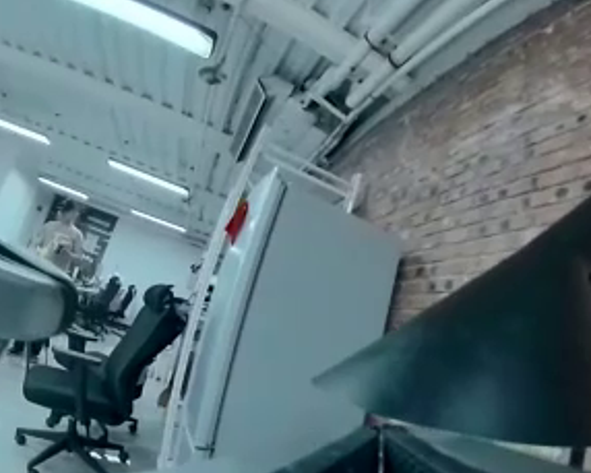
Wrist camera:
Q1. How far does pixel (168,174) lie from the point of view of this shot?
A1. Roughly 16.2ft from the viewpoint.

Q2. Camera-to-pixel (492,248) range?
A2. It's roughly 2.6ft from the lens.

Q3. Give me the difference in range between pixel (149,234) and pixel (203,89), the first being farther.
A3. Depth difference is 12.2ft.

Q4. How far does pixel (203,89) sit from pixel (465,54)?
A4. roughly 7.6ft

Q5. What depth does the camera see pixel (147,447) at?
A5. Roughly 6.3ft.

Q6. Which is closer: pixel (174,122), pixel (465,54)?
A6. The closer one is pixel (465,54).

